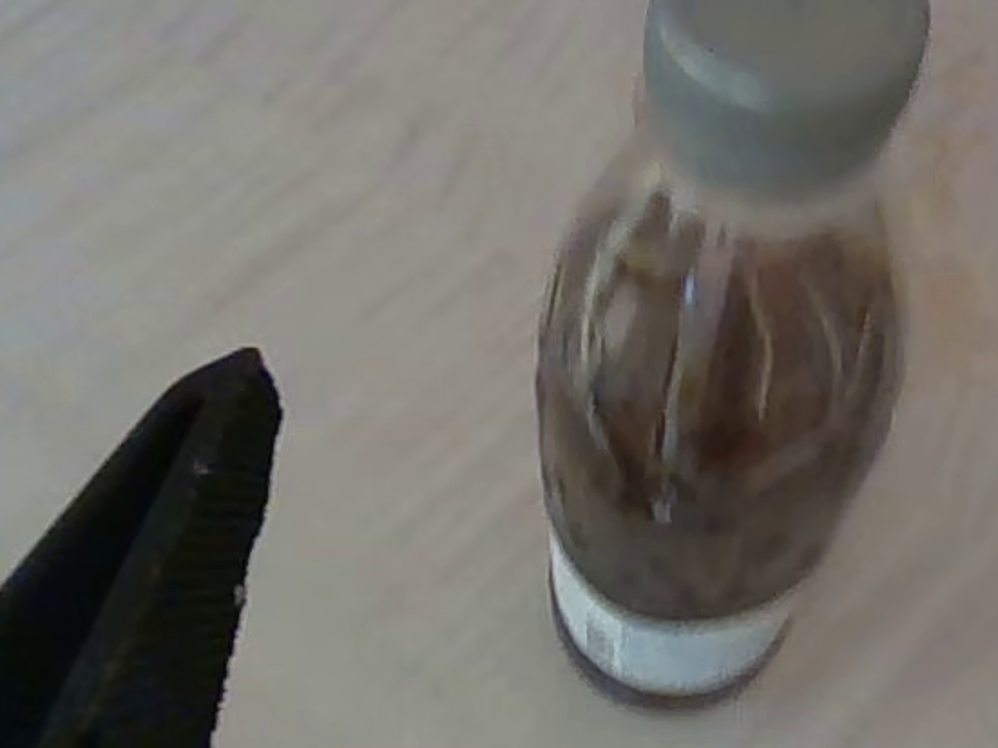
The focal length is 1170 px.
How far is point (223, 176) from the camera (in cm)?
39.6
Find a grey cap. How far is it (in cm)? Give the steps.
Location: (790, 11)
Opposite edges: (647, 27), (918, 69)
Apparent span = √((918 − 647)² + (69 − 27)²) = 274 px
Real span ≈ 3.0 cm
Depth = focal length × real span / apparent span = 1170 × 3.0 / 274 = 12.8 cm
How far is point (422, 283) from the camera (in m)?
0.377
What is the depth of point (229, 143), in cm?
40.1
